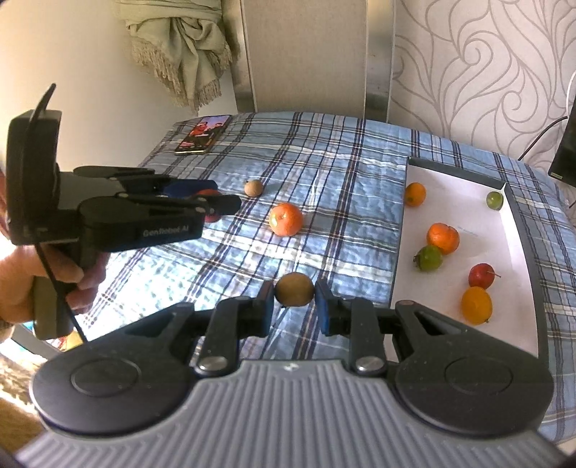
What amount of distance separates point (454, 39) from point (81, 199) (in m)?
0.673

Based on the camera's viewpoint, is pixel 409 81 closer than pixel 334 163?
No

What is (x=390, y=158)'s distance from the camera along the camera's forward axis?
427 millimetres

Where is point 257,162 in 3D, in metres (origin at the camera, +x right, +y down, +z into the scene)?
(-0.057, -0.098, 0.438)

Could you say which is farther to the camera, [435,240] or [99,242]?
[435,240]

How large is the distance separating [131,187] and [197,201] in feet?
0.245

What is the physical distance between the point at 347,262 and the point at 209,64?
54.5 centimetres

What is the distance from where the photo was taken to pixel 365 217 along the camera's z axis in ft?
1.087

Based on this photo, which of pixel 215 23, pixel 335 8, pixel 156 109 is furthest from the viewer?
pixel 156 109

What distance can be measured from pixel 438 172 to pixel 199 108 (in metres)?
0.637

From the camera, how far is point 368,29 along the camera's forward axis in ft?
1.387

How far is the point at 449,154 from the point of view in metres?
0.423

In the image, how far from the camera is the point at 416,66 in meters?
0.484

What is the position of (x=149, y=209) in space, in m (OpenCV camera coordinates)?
(-0.091, -0.007, 0.152)

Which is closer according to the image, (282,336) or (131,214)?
(131,214)

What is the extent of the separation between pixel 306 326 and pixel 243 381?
19.1 cm

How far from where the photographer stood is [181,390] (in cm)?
4.4

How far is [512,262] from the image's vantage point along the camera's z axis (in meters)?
0.251

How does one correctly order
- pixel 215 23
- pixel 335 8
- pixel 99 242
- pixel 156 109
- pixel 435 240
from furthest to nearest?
pixel 156 109 → pixel 215 23 → pixel 335 8 → pixel 435 240 → pixel 99 242

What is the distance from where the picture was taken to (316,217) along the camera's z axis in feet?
1.100

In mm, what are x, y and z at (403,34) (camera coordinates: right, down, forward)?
(243, -408, 443)

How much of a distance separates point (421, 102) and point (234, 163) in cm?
45.6

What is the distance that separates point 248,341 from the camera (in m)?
0.222
